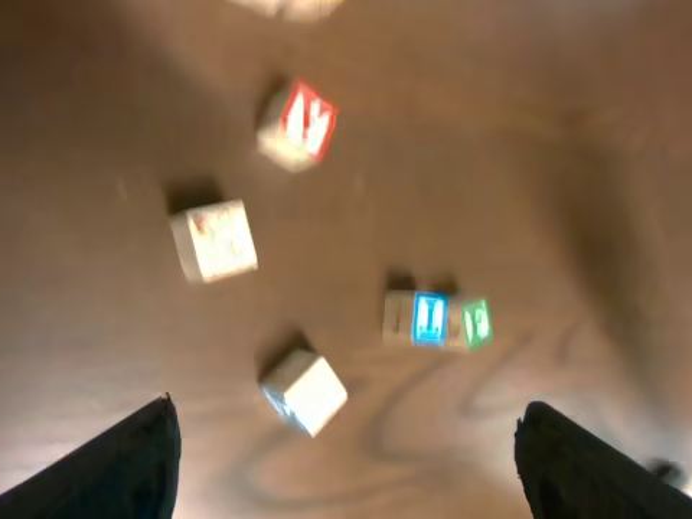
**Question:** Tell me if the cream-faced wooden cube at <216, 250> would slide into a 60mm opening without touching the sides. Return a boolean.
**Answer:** true

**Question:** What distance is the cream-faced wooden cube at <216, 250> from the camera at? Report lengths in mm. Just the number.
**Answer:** 224

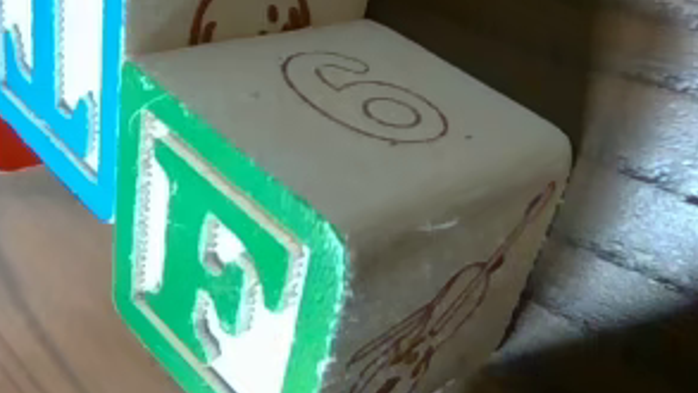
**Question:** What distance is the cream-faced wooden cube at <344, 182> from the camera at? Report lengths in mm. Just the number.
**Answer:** 58

